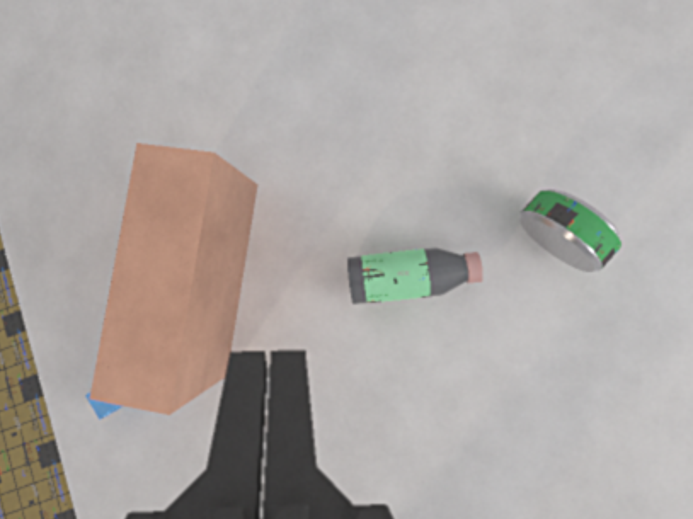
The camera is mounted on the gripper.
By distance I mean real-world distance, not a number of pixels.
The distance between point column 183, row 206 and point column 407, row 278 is 21.6 cm.
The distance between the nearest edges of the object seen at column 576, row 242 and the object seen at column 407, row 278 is 5.0 cm.
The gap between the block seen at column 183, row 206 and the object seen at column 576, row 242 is 26.9 cm.
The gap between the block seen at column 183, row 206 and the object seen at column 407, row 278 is 11.1 cm.
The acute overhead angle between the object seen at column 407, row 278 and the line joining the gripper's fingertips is 5°.
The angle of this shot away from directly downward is 4°.
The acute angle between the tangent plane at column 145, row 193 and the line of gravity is 90°.
